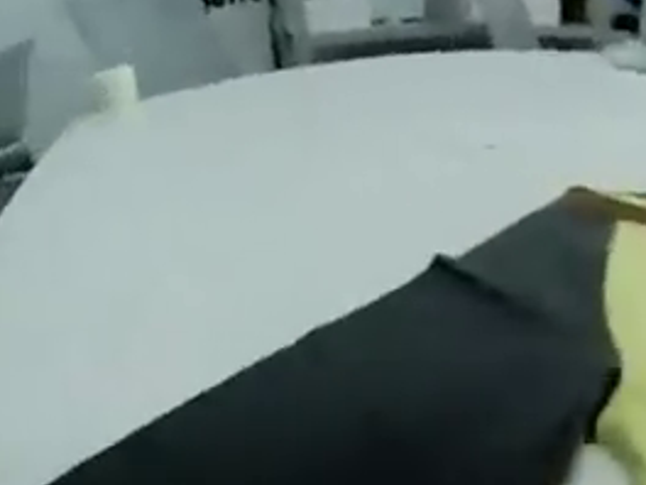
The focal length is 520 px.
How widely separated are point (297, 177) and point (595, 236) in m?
0.23

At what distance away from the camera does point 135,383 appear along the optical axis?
0.23m

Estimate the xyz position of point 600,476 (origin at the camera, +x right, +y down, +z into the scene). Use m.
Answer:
(0.092, 0.079, 0.145)

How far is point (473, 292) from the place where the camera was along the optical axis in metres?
0.24

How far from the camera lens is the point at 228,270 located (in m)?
0.30

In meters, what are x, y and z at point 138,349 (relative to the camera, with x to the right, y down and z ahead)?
(-0.095, 0.049, 0.248)

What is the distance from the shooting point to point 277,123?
580mm

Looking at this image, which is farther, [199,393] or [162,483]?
[199,393]

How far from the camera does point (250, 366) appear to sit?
22.2cm

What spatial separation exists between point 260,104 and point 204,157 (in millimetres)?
218

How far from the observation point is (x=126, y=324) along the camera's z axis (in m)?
0.27

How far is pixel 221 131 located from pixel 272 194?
233 mm

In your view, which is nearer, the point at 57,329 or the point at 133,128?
the point at 57,329

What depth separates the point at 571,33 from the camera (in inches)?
86.82

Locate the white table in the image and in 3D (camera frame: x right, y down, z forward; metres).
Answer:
(248, 206), at (-0.055, -0.027, 0.381)

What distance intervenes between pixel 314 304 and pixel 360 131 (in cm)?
29.7

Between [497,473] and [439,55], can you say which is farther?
[439,55]

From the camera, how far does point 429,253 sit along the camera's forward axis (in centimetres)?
29.1
